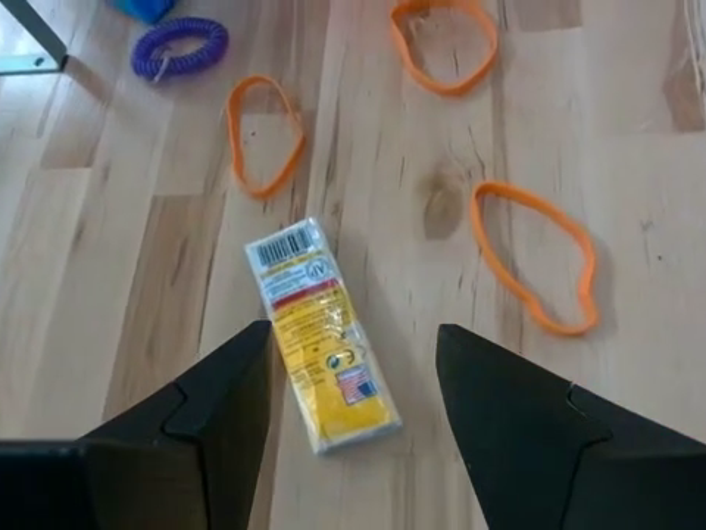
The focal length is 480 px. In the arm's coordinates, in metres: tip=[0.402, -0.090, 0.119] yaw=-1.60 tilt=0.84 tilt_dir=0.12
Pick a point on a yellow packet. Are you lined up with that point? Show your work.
Yellow packet: at (322, 331)
Spot straight below the gripper: (373, 418)
Error right in the picture ≈ -0.019 m
Error up in the picture ≈ 0.034 m
Picture right, in the arm's axes = (cos(yaw), sin(yaw)) = (cos(-1.60), sin(-1.60)) = (-0.029, -1.000)
Picture up, in the arm's axes = (-sin(yaw), cos(yaw)) = (1.000, -0.029)
Move = error right * picture right + error up * picture up = -0.019 * (-0.029, -1.000) + 0.034 * (1.000, -0.029) = (0.035, 0.018) m
Goal = tip + move = (0.402, -0.090) + (0.035, 0.018) = (0.437, -0.072) m
Distance to move = sqrt(0.035^2 + 0.018^2) = 0.039 m
Lined up (within 0.02 m)? 0.039 >= 0.02, so no
